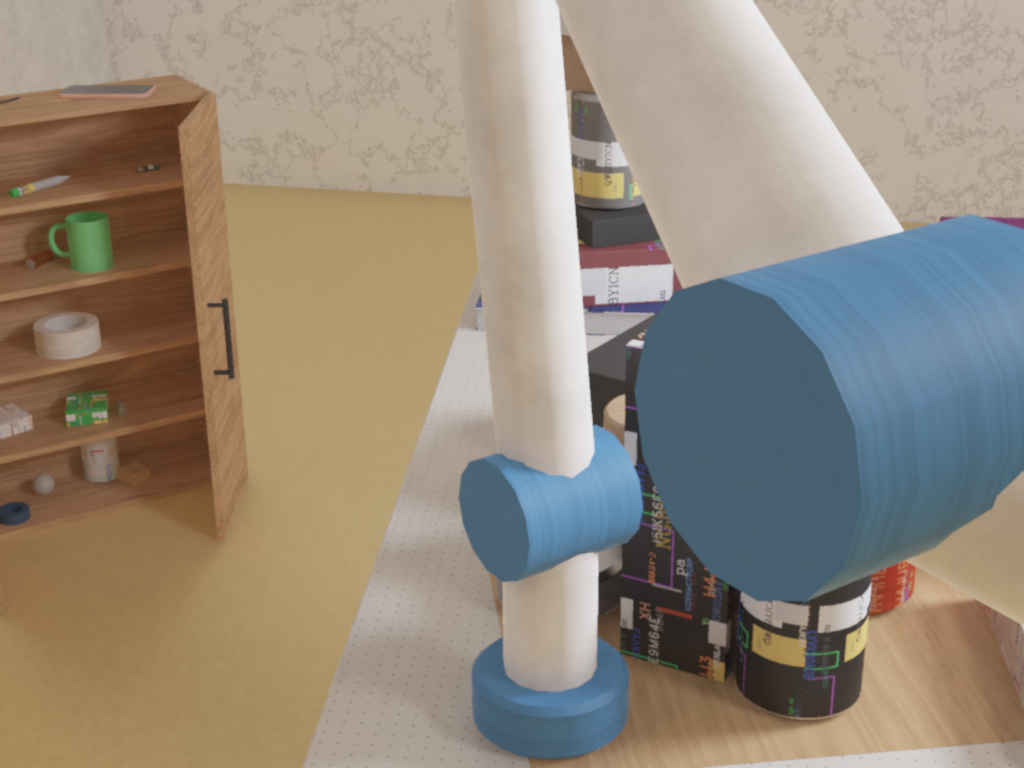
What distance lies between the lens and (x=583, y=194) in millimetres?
1476

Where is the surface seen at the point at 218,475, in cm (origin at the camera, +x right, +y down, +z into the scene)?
(-51.2, 16.0, 271.0)

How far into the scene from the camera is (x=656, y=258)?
4.787 ft

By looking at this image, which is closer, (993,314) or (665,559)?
(993,314)

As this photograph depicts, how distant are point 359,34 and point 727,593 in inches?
155.09

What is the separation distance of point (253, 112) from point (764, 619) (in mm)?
4151

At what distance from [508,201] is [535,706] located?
280 millimetres

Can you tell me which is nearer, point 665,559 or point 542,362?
point 542,362

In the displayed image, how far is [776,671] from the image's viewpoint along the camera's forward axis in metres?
0.887

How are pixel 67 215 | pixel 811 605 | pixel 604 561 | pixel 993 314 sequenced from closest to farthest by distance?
pixel 993 314, pixel 811 605, pixel 604 561, pixel 67 215

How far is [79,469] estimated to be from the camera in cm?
299.3

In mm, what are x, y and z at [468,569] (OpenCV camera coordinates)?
(-30, 127, 1064)

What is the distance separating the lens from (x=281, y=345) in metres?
3.629

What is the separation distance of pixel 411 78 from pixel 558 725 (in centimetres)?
396.0

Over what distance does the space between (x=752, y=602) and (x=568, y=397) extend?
6.93 inches

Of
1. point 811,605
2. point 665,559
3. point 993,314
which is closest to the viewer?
point 993,314

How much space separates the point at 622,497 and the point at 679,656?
15.6 centimetres

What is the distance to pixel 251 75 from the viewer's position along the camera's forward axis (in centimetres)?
475.9

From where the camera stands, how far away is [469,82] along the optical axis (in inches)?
30.39

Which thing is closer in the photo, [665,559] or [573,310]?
[573,310]

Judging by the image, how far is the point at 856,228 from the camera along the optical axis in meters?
0.344

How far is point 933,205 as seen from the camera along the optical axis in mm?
4429

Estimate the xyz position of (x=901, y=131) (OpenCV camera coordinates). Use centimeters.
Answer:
(109.5, -71.0, 437.0)
